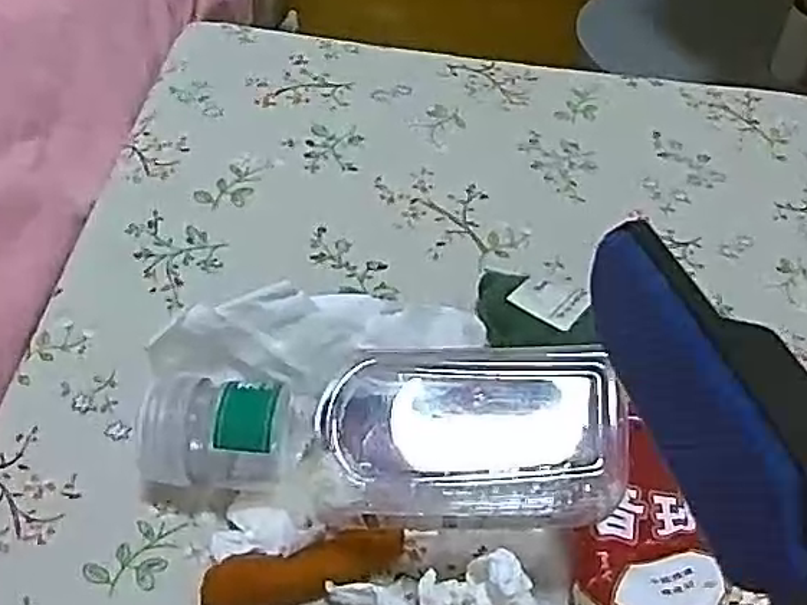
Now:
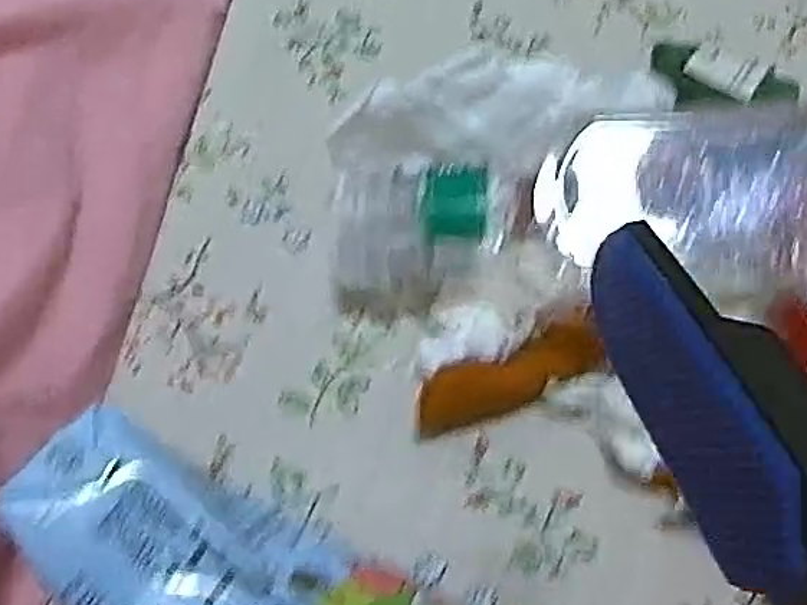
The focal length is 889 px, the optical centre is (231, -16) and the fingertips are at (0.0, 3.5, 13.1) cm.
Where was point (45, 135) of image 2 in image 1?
out of view
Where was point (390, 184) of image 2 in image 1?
[192, 394]
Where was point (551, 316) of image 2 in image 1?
[336, 523]
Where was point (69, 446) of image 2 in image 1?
out of view
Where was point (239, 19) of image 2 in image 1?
[97, 225]
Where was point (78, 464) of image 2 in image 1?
out of view
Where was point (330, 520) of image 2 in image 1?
out of view
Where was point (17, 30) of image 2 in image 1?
out of view
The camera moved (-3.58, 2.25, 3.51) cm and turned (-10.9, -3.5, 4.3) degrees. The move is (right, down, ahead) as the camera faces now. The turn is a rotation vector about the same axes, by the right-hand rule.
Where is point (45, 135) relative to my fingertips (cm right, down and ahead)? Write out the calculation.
Same point in image 1: out of view, so can't triangulate
Depth by eye ≈ 30.6 cm
Right of the camera ≈ -6.6 cm
Down from the camera ≈ 5.3 cm
Offset = (right, down, depth) - fingertips = (-6.6, 5.3, 30.6) - (0.0, 3.5, 13.1) = (-6.6, 1.8, 17.5) cm
Would the fingertips close on that exact spot? no
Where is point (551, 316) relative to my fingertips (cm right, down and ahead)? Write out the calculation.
Same point in image 1: (336, 523)
Lens distortion: too large to triangulate
Depth by eye ≈ 25.6 cm
Right of the camera ≈ 10.2 cm
Down from the camera ≈ 10.6 cm
Offset = (right, down, depth) - fingertips = (10.2, 10.6, 25.6) - (0.0, 3.5, 13.1) = (10.2, 7.1, 12.5) cm
Would the fingertips close on that exact spot? no
